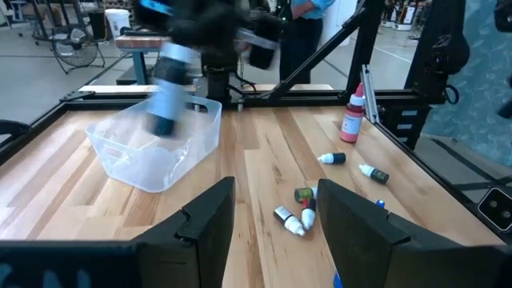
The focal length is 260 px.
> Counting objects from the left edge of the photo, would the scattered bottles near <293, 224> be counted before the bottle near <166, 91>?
no
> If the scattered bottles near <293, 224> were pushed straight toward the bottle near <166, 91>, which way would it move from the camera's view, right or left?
left
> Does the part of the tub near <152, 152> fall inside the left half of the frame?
yes
